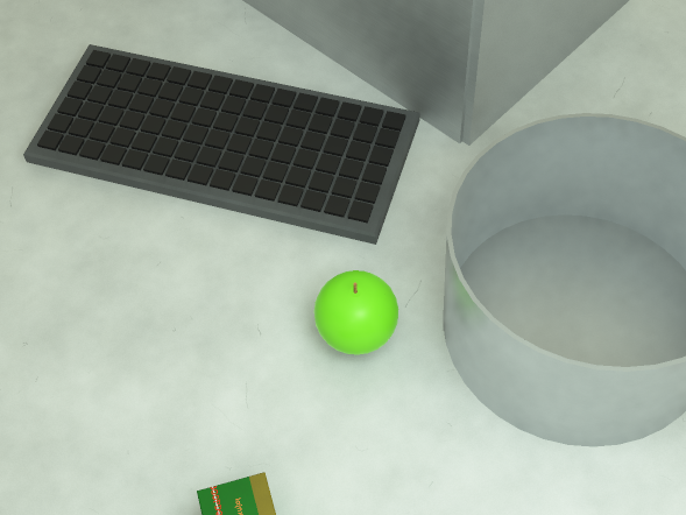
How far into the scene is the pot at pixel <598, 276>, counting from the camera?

31.2 inches

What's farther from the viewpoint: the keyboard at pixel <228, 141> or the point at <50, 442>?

the keyboard at pixel <228, 141>

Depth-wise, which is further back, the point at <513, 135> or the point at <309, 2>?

the point at <309, 2>

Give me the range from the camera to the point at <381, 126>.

34.2 inches

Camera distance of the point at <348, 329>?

28.6 inches

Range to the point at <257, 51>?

37.0 inches

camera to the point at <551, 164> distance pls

30.5 inches

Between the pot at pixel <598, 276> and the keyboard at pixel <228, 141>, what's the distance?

12.2 inches

